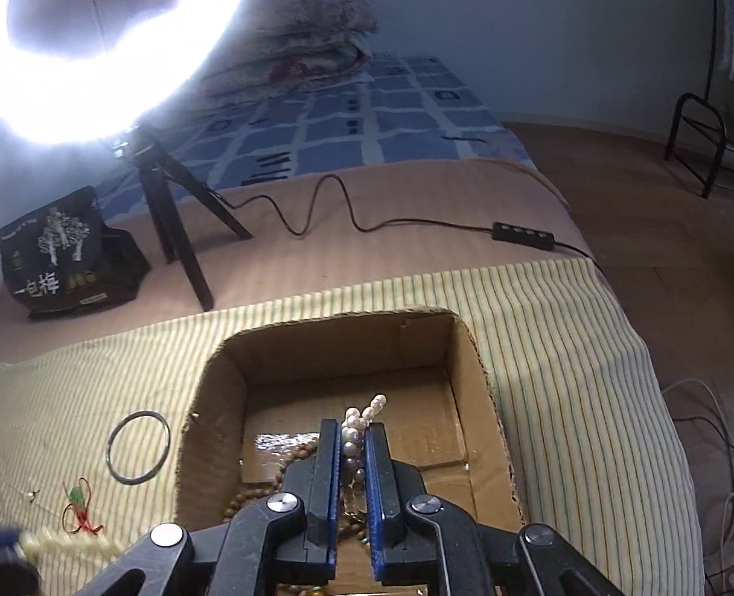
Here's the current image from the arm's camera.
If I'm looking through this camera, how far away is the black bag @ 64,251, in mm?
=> approx. 344 mm
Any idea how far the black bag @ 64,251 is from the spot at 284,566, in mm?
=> approx. 470 mm
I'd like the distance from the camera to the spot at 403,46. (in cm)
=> approx. 122.6 cm
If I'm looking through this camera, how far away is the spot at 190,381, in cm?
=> approx. 29.3 cm
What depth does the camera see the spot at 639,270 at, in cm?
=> approx. 77.7 cm
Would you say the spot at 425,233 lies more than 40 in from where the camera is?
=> no
